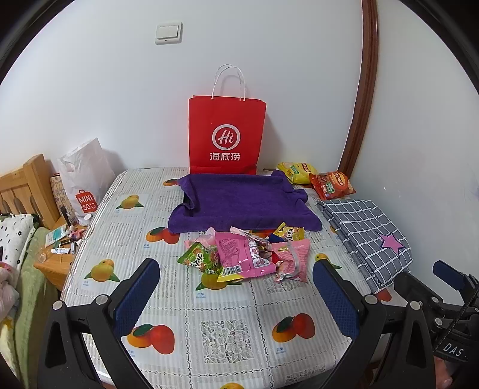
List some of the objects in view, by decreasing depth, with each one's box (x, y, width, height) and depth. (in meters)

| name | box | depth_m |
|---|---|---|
| yellow chip bag | [277, 162, 40, 23] | 0.630 |
| orange chip bag | [310, 171, 46, 30] | 0.600 |
| purple towel | [168, 170, 154, 63] | 0.520 |
| red paper bag | [189, 65, 77, 109] | 0.516 |
| gray checkered cloth | [318, 199, 94, 94] | 0.469 |
| white plastic bag | [58, 138, 57, 87] | 0.462 |
| yellow snack packet | [273, 222, 31, 19] | 0.389 |
| pink snack bag | [185, 227, 31, 23] | 0.388 |
| green candy bag | [177, 242, 42, 32] | 0.323 |
| pink snack bag | [215, 232, 61, 50] | 0.317 |
| pink snack bag | [272, 239, 38, 43] | 0.313 |

